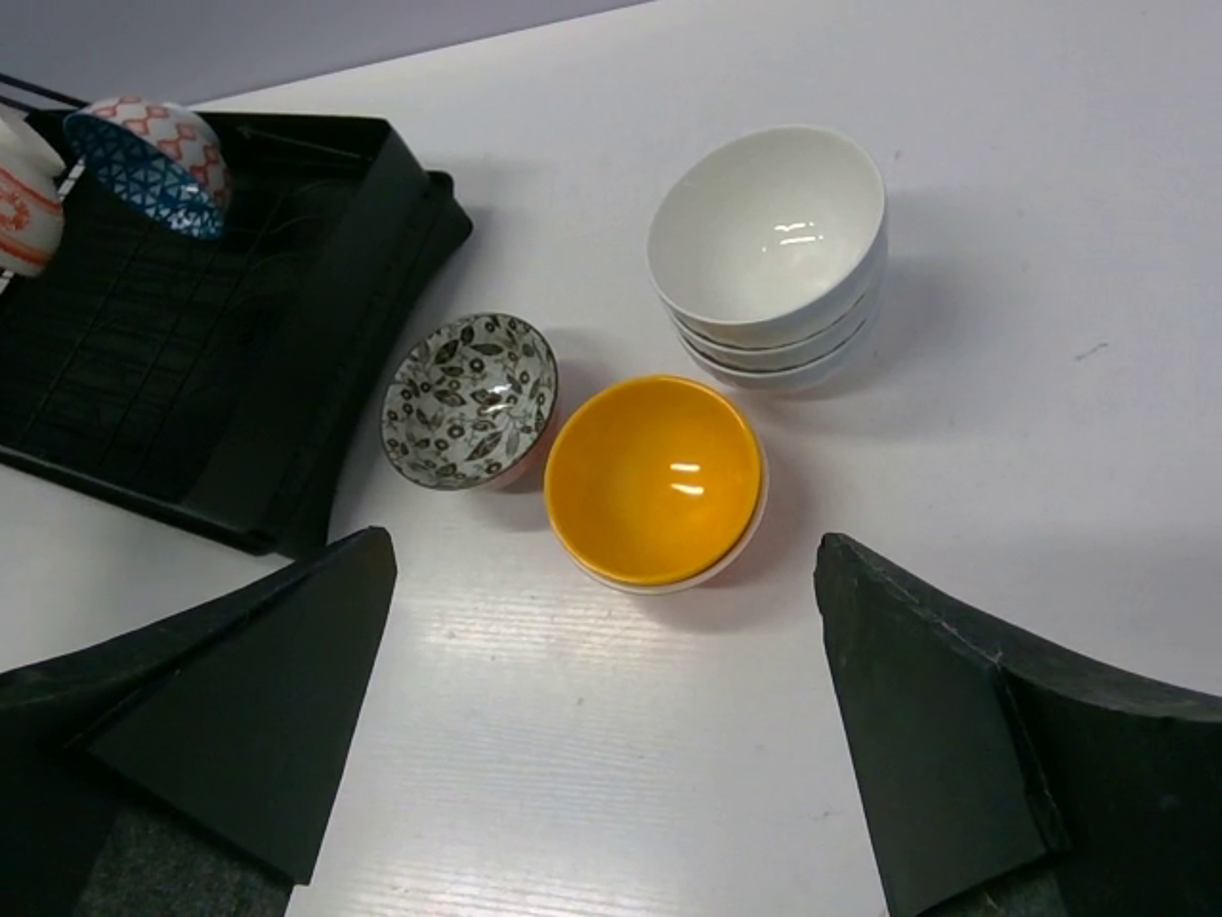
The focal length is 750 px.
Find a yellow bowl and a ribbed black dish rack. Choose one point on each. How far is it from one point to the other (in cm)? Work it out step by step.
Yellow bowl: at (652, 486), depth ≈ 41.7 cm
Ribbed black dish rack: at (188, 381), depth ≈ 56.3 cm
Difference in the image plane ≈ 35.3 cm
Depth difference = 56.3 - 41.7 = 14.6 cm
Straight-line distance = sqrt(difference in the image plane^2 + depth difference^2) = sqrt(35.3^2 + 14.6^2) = 38.2 cm
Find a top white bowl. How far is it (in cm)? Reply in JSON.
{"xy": [760, 237], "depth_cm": 40.3}
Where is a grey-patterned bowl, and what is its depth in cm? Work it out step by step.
Location: (468, 409)
Edges: (384, 402), (556, 402)
Size in pixels = 556 - 384 = 172 px
Physical size ≈ 10.7 cm
Depth = focal length * physical size / size in pixels = 750 * 10.7 / 172 = 46.7 cm
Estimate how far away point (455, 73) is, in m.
0.66
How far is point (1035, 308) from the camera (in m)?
0.43
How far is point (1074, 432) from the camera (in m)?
0.39
